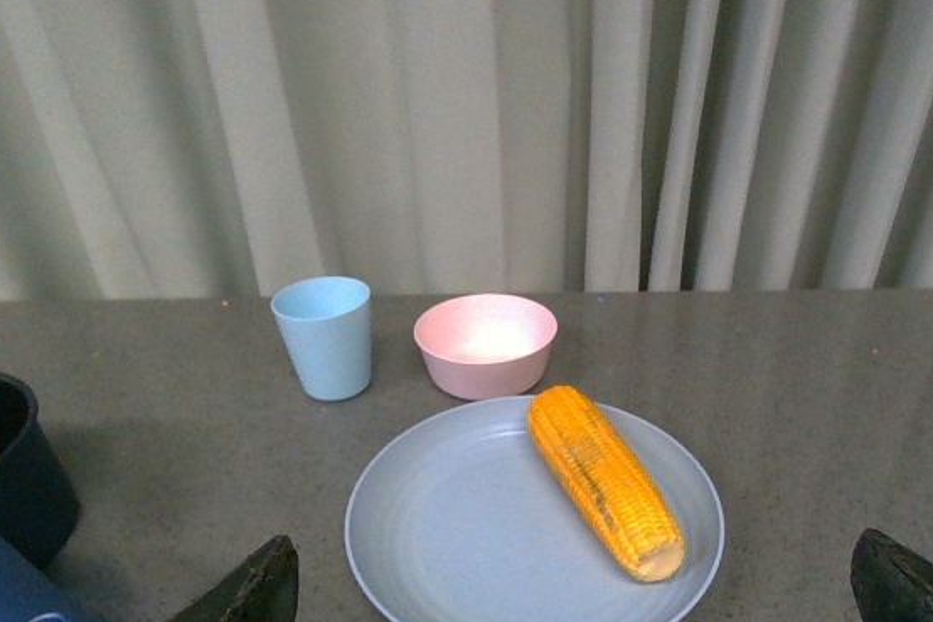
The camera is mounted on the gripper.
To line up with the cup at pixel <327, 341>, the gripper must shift left.
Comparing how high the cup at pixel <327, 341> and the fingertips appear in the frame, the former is higher.
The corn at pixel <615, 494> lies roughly 0.291 m from the fingertips.
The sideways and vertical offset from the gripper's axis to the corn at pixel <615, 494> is 0.047 m right and 0.170 m down.
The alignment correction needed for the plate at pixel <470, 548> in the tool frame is 0.037 m left and 0.214 m down.
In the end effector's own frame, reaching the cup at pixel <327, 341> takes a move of 0.155 m left, 0.148 m down and 0.390 m forward.
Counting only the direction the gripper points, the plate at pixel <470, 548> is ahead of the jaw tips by 0.234 m.
